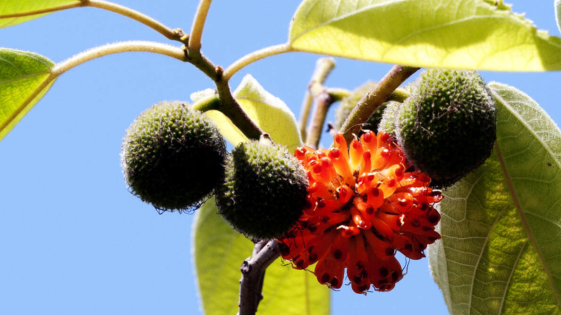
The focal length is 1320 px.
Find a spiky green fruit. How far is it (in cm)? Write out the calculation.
Position in the image: (447, 124)
Edge pixels: (438, 186), (454, 71)
Apparent size = sqrt((454 - 438)**2 + (186 - 71)**2) = 116 px
True size ~ 2.0 cm
Depth = focal length * true size / apparent size = 1320 * 2.0 / 116 = 22.8 cm
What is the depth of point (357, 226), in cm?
23.1
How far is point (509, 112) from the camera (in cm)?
24.1
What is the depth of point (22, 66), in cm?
22.7
